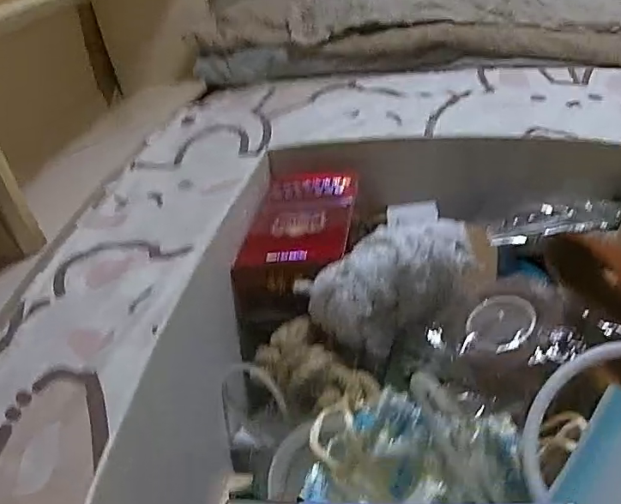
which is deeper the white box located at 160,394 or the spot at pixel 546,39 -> spot at pixel 546,39
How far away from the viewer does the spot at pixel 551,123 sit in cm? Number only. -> 62.1
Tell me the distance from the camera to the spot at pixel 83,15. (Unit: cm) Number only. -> 98.8
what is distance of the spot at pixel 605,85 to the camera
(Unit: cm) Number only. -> 72.0
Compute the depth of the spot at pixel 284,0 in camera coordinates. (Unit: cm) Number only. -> 97.6
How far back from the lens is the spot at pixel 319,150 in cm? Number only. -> 33.1
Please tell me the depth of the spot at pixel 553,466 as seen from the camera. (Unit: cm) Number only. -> 14.5
